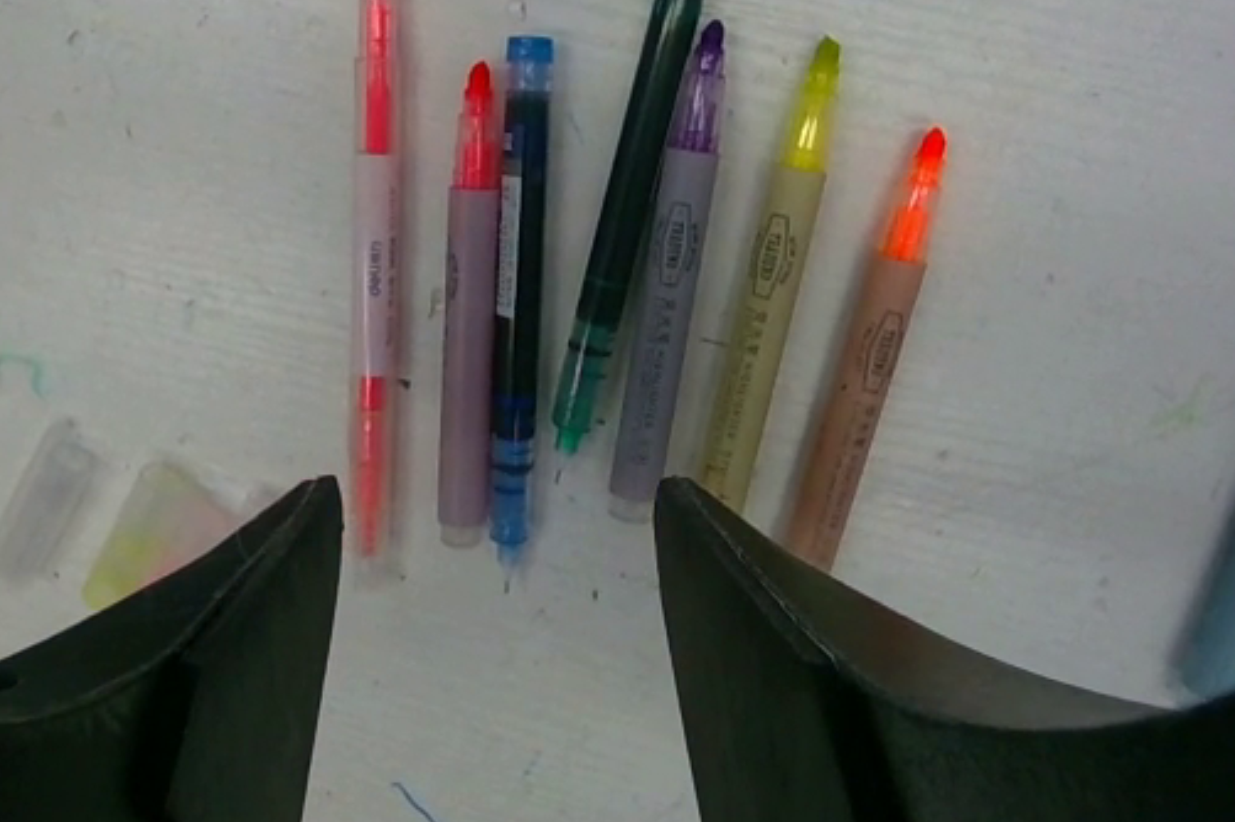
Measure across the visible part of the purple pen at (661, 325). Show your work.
Physical size ≈ 10.8 cm
Endpoints: (628, 520), (714, 20)
Apparent size = √((714 − 628)² + (520 − 20)²) = 507 px
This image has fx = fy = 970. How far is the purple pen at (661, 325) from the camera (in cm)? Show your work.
Depth = focal length × physical size ÷ apparent size = 970 × 10.8 ÷ 507 = 20.7 cm
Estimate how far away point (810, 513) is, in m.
0.204
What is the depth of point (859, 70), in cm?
19.0
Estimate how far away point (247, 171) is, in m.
0.215
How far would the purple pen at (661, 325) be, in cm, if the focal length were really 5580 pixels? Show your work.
Depth = focal length × physical size ÷ apparent size = 5580 × 10.8 ÷ 507 = 118.9 cm
